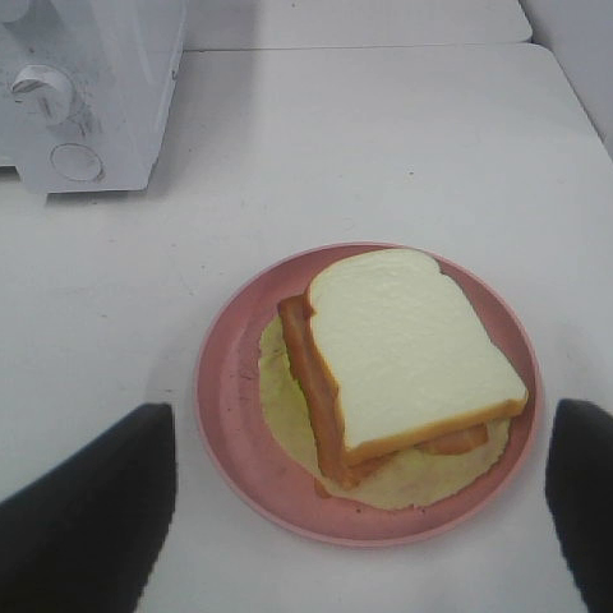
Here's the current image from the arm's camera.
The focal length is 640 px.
Is the arm lined up on the sandwich located at (401, 351), give or take 5 centimetres?
Answer:
No.
Is the separation between the round pink plate located at (229, 385) and the tool tip below 70 centimetres?
Answer:
Yes.
would 40 centimetres of forward travel leave the gripper short of the sandwich located at (401, 351)
Answer:
No.
